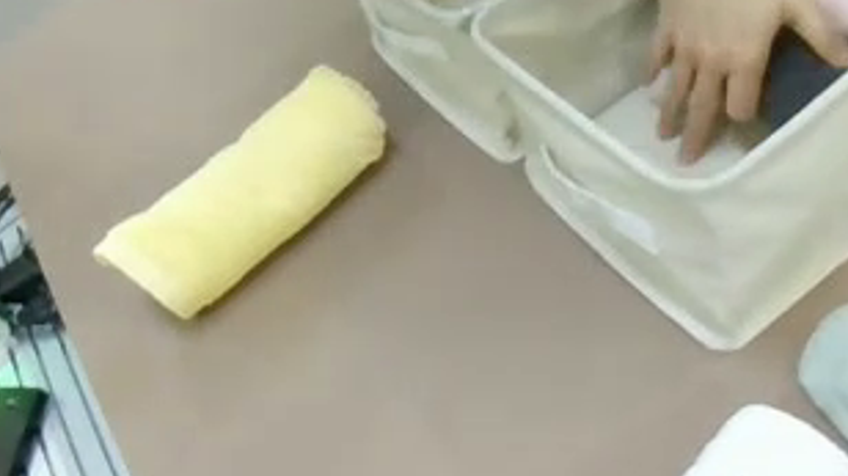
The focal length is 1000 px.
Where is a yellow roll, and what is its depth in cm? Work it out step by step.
Location: (207, 235)
Endpoints: (139, 284), (374, 101)
Size in the image = √((374 - 139)² + (284 - 101)²) = 298 px
True size ≈ 21.7 cm
Distance = focal length × true size / size in the image = 1000 × 21.7 / 298 = 72.8 cm
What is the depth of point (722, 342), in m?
0.567
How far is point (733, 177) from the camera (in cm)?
46.5
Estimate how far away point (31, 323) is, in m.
1.027
